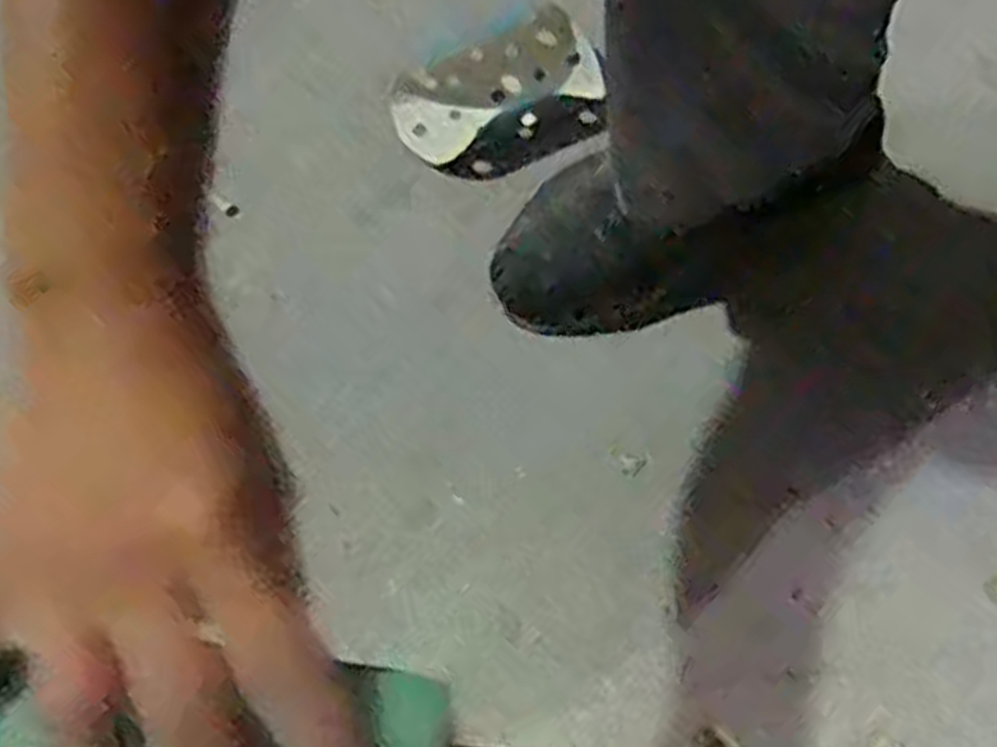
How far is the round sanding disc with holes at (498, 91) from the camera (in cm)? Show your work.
Edge pixels: (408, 151), (599, 53)
Physical size ≈ 14.8 cm
Size in the image = √((599 − 408)² + (151 − 53)²) = 215 px
Focal length ≈ 1060 px
Depth = focal length × physical size / size in the image = 1060 × 14.8 / 215 = 73.0 cm
